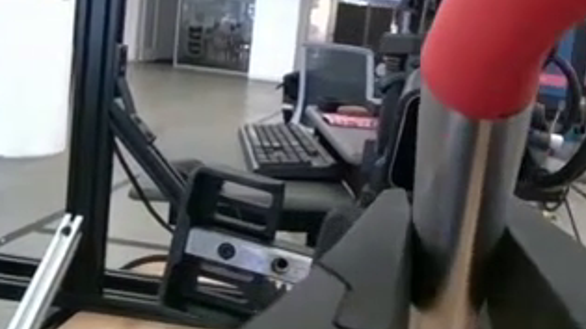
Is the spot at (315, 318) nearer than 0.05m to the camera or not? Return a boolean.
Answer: false
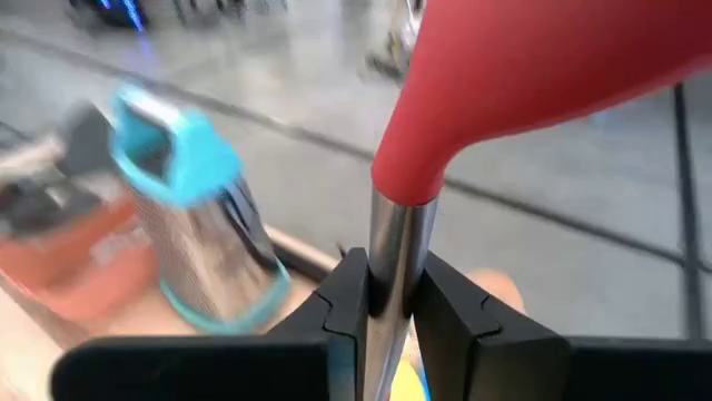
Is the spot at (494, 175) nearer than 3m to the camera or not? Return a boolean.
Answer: true
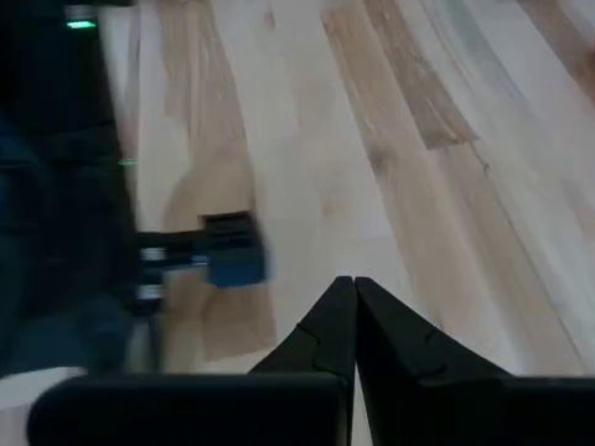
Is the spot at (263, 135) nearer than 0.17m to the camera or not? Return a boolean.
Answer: false
